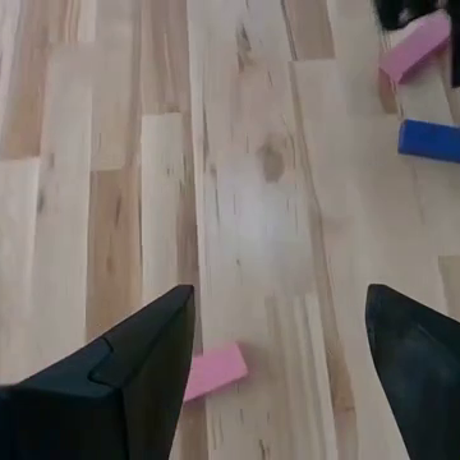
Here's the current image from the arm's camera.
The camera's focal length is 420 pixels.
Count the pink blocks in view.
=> Two
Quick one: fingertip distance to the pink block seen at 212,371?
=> 19.5 cm
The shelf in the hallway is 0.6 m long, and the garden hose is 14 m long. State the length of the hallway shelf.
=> The hallway shelf is 0.6 m long.
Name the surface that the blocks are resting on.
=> A light wooden surface
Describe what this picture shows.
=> Black gripper jaws are above a light wooden surface with pink and blue blocks on it, and part of another black object shows at the top right.
